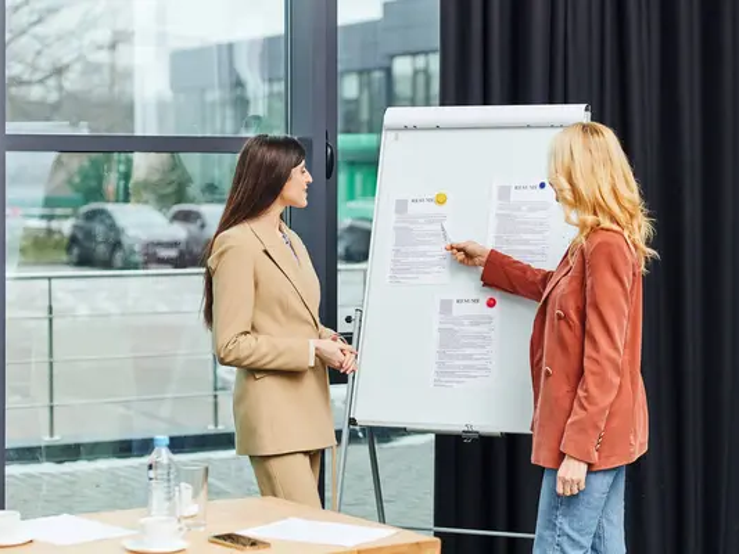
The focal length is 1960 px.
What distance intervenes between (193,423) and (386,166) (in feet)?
3.51

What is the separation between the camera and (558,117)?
18.2 feet

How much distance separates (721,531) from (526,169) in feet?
6.06

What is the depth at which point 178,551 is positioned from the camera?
3533mm

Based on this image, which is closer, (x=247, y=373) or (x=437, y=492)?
(x=247, y=373)

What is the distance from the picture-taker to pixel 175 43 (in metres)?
6.06

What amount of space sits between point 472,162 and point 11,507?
1.67 m

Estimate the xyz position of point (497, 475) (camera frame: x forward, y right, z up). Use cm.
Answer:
(624, 40, -63)

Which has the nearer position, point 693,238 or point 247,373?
point 247,373

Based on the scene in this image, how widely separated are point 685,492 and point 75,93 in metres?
2.44

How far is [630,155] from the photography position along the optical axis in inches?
254

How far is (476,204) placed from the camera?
5541 mm

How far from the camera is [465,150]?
18.4 feet

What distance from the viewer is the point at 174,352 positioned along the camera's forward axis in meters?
6.01

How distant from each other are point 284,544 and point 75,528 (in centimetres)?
46

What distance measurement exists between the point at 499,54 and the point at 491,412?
138cm

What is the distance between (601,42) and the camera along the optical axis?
6.40m

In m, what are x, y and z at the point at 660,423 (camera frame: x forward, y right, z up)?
(6.52, 0.96, -0.48)

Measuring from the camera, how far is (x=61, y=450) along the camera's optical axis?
229 inches

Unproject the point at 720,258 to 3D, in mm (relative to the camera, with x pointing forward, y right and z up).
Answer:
(6663, 1188, 63)
